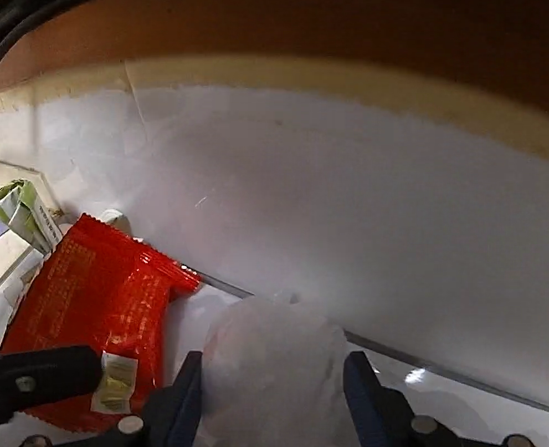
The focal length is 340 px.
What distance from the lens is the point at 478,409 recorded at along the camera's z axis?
0.114m

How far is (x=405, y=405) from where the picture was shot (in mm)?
79

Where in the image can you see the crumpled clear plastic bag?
(275, 366)

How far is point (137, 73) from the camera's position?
108 mm

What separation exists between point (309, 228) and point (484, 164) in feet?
0.208

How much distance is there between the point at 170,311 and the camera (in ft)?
0.548

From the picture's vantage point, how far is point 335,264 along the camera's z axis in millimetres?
124

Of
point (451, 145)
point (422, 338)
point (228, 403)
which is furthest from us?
point (422, 338)

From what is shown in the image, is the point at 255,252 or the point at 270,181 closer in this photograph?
the point at 270,181

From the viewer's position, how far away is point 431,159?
80 mm

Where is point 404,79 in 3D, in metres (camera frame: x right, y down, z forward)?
(0.030, -0.034, 0.070)

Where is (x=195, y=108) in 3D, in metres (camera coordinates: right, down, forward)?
(-0.026, -0.039, 0.107)

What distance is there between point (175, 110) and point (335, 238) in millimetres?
72

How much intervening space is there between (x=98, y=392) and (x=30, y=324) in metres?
0.042

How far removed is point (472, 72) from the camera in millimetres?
59

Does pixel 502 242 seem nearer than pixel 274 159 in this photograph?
Yes

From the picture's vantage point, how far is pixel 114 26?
95 millimetres

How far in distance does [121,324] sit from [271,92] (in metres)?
0.117
